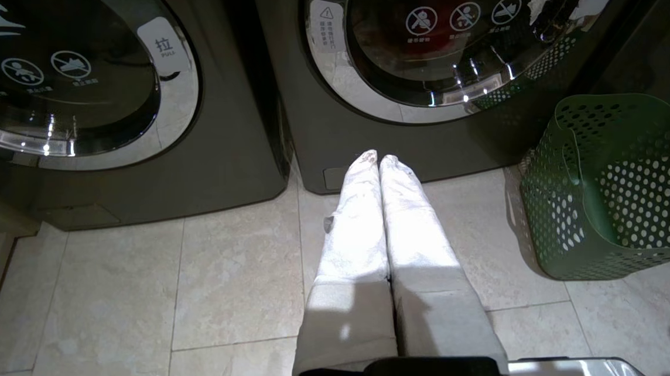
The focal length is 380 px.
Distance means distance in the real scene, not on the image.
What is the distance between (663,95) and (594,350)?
0.604 m

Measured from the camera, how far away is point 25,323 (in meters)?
1.000

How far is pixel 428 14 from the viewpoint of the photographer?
2.106 ft

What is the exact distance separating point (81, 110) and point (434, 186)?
0.862 metres

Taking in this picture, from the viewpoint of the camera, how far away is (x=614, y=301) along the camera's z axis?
0.921 m

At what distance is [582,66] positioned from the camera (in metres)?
0.815

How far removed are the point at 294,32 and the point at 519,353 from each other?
2.756 ft

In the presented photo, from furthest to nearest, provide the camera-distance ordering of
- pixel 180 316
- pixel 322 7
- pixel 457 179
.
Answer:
pixel 457 179 > pixel 180 316 > pixel 322 7

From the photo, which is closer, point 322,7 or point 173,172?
point 322,7

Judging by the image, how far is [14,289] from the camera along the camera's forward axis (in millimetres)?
1046

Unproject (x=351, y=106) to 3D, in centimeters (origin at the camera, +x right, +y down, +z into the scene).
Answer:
(3.0, -16.8, 78.8)

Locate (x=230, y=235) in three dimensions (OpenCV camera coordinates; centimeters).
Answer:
(-29.6, 13.2, 108.4)

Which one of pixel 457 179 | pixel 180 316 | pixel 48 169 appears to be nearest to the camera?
pixel 48 169

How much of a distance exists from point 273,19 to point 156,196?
1.932 feet

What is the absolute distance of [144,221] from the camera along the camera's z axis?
1098 millimetres

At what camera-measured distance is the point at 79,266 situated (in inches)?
41.96

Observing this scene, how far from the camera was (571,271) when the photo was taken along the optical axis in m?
0.876

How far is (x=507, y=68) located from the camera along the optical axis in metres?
0.773

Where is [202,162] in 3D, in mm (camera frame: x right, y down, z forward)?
(-313, -62, 908)

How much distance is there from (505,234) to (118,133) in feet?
3.136

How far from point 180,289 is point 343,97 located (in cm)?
66.3

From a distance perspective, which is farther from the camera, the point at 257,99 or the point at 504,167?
the point at 504,167
